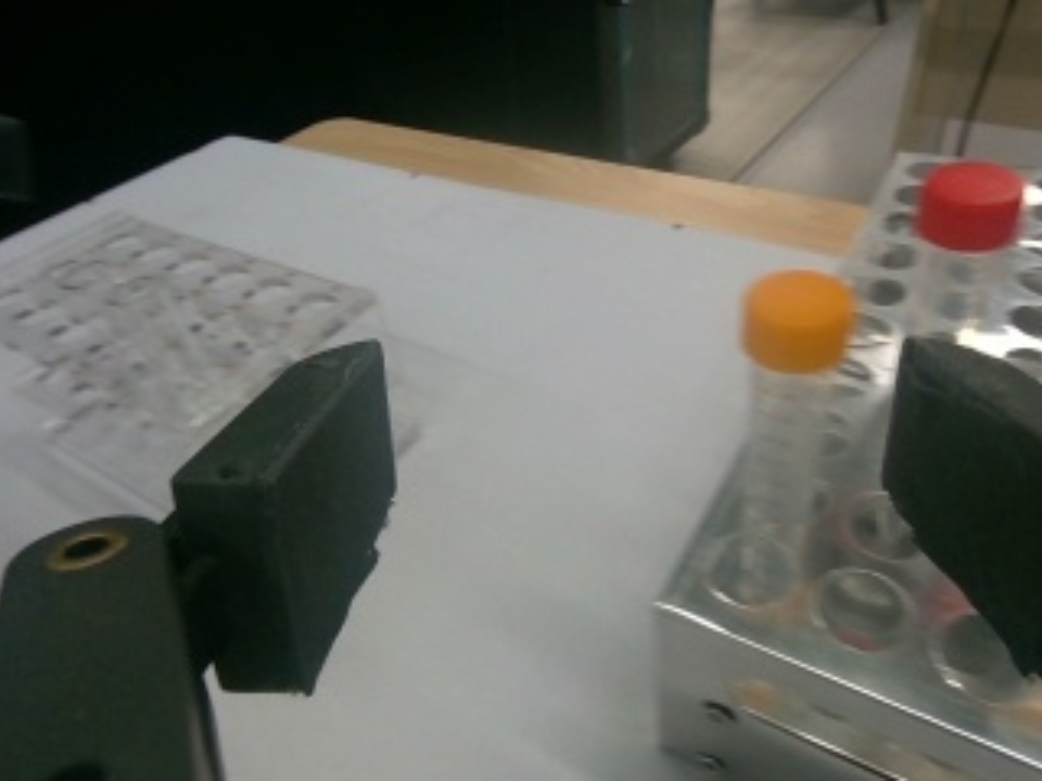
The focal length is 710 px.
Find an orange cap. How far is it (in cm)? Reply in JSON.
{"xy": [799, 323], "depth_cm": 12.9}
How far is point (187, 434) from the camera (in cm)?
20.9
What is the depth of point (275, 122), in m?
1.16
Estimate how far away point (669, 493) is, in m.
0.27
